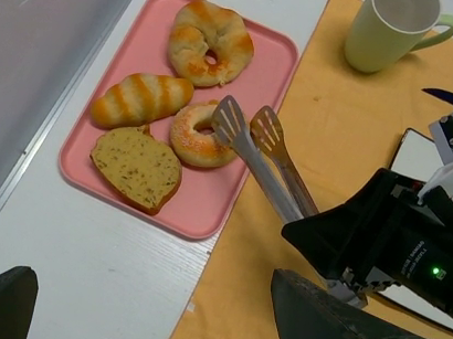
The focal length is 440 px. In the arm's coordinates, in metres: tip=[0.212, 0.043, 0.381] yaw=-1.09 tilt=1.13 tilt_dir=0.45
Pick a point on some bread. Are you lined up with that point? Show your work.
Bread: at (139, 165)
Where the gripper would land if lowered vertically: (142, 318)
Error right in the picture ≈ -0.006 m
Error up in the picture ≈ 0.179 m
Picture right, in the arm's axes = (cos(yaw), sin(yaw)) = (cos(-1.09), sin(-1.09)) = (0.462, -0.887)
Picture up, in the arm's axes = (-sin(yaw), cos(yaw)) = (0.887, 0.462)
Move = error right × picture right + error up × picture up = -0.006 × (0.462, -0.887) + 0.179 × (0.887, 0.462) = (0.156, 0.088) m
New position = tip + move = (0.212, 0.043) + (0.156, 0.088) = (0.368, 0.131) m
Distance to move = √(0.156² + 0.088²) = 0.179 m
Lined up (within 0.02 m)? 0.179 ≥ 0.02, so no
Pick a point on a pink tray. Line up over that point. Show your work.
Pink tray: at (199, 209)
Where the gripper would land if lowered vertically: (142, 318)
Error right in the picture ≈ 0.068 m
Error up in the picture ≈ 0.133 m
Picture right, in the arm's axes = (cos(yaw), sin(yaw)) = (cos(-1.09), sin(-1.09)) = (0.462, -0.887)
Picture up, in the arm's axes = (-sin(yaw), cos(yaw)) = (0.887, 0.462)
Move = error right × picture right + error up × picture up = 0.068 × (0.462, -0.887) + 0.133 × (0.887, 0.462) = (0.149, 0.001) m
New position = tip + move = (0.212, 0.043) + (0.149, 0.001) = (0.361, 0.044) m
Distance to move = √(0.149² + 0.001²) = 0.149 m
Lined up to begin with (within 0.02 m)? 0.149 ≥ 0.02, so no
